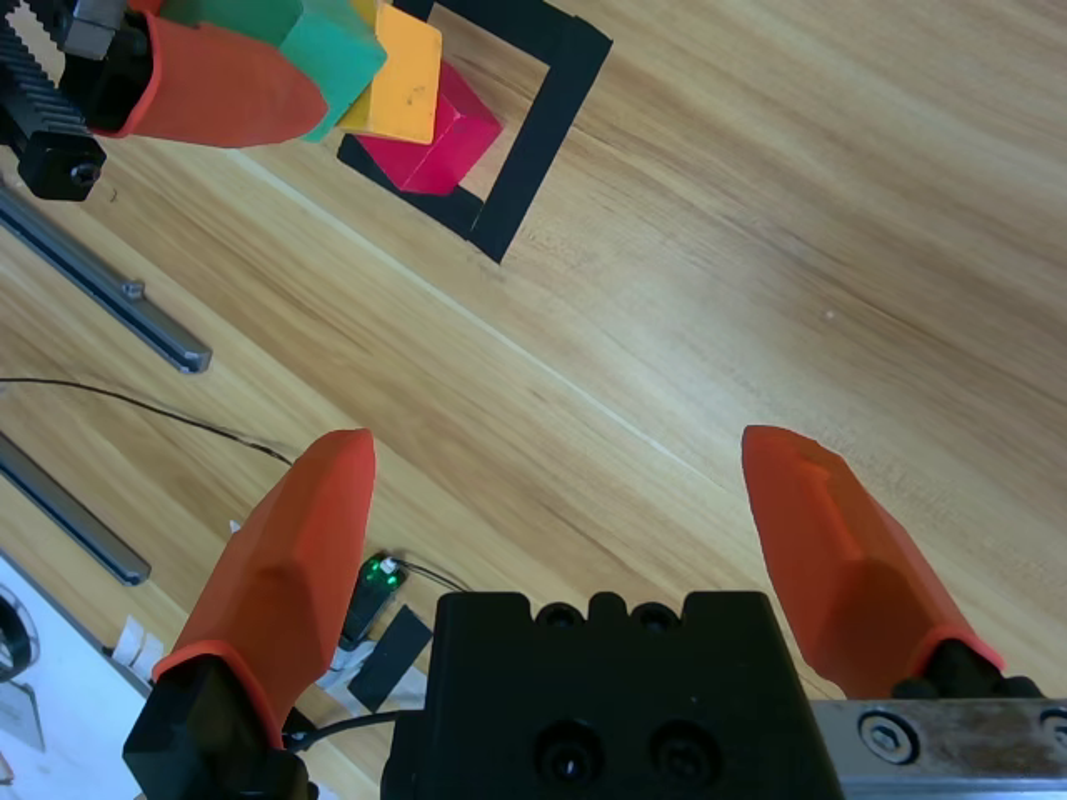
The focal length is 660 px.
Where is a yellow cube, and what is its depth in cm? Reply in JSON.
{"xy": [397, 104], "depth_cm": 23.0}
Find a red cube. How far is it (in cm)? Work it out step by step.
Location: (430, 167)
Edge pixels: (388, 178), (479, 98)
Apparent span = √((479 - 388)² + (178 - 98)²) = 121 px
Actual span ≈ 5.2 cm
Distance from the camera = focal length × actual span / apparent span = 660 × 5.2 / 121 = 28.4 cm
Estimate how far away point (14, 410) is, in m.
0.48
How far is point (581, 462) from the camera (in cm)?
31.2
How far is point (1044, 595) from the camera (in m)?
0.25
